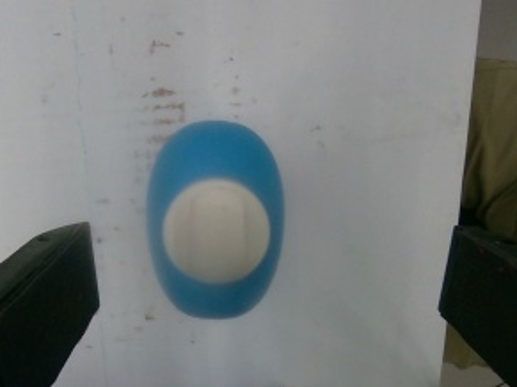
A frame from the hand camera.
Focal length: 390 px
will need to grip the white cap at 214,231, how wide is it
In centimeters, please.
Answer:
Somewhere near 3 cm.
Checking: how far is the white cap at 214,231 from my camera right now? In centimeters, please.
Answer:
11 cm from the camera.
